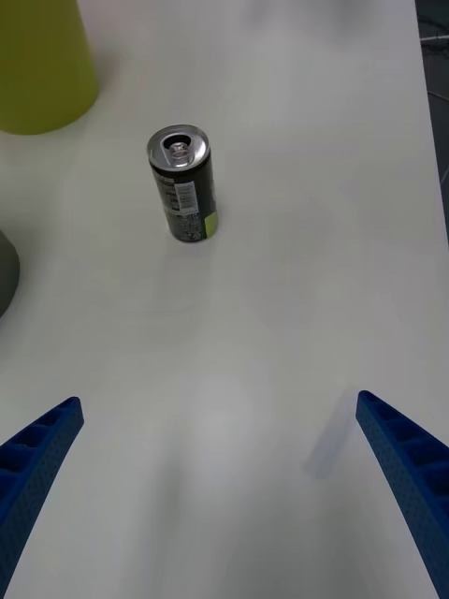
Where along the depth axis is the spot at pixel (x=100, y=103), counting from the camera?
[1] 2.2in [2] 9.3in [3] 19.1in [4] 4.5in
3

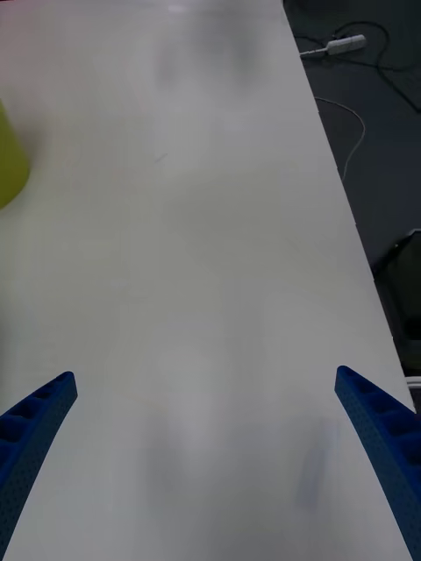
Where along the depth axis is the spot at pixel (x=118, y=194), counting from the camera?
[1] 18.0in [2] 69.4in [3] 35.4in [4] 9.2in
1

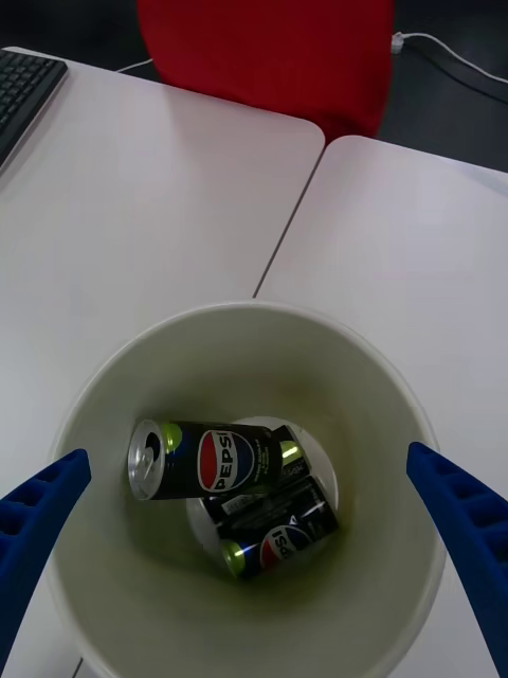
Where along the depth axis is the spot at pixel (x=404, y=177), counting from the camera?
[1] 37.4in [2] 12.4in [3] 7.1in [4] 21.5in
4

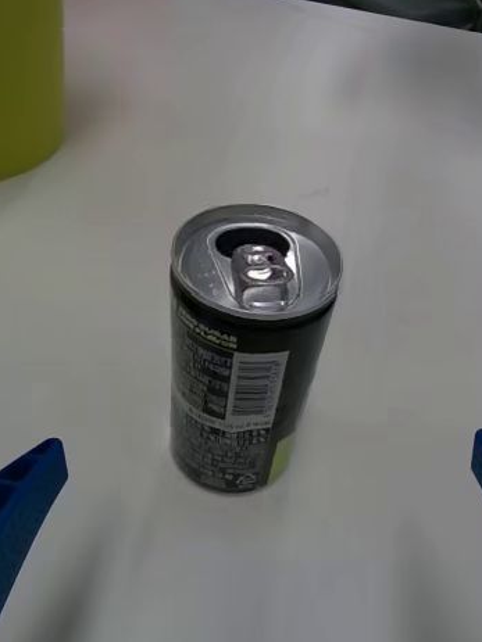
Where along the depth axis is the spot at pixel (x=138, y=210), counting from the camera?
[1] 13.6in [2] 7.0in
1

